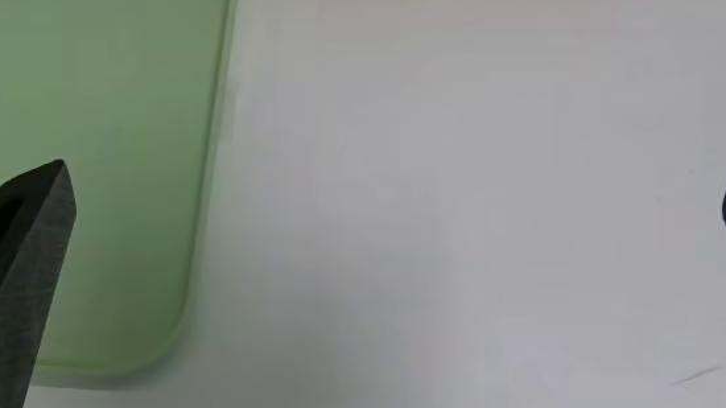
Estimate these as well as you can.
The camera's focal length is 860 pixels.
How far does the camera sit from point <614, 227>?
[A] 36.0 cm
[B] 57.7 cm
A
If I'm looking through this camera, how far away is point <341, 226>?
[A] 17.6 cm
[B] 36.1 cm
B
Estimate the camera's range to point <277, 370>.
[A] 33.8 cm
[B] 47.3 cm
A
Guess how far point <366, 9> is from the lens.
[A] 25.9 cm
[B] 16.6 cm
[C] 10.6 cm
[D] 40.3 cm
D
Tell me the distance between the camera and point <236, 218>.
[A] 67.1 cm
[B] 36.3 cm
B
Estimate the distance that separates point <100, 71> and point <277, 370>.
[A] 16.2 cm
[B] 55.6 cm
[C] 30.0 cm
A
